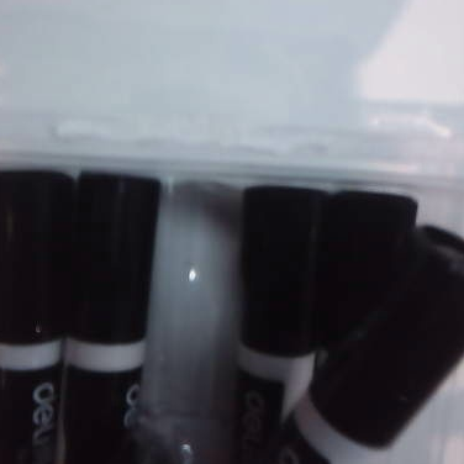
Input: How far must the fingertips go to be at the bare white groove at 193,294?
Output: Something like 3.5 cm.
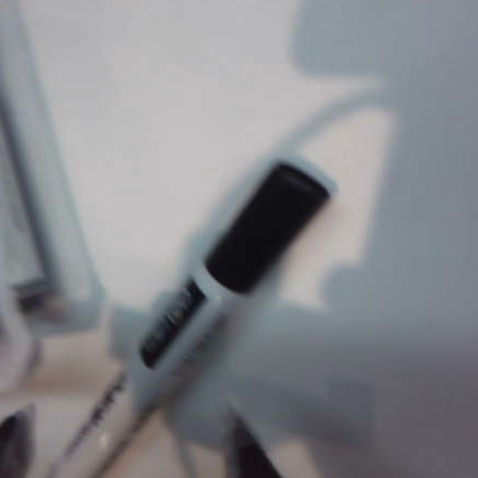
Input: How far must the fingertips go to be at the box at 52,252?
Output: Something like 8.2 cm.
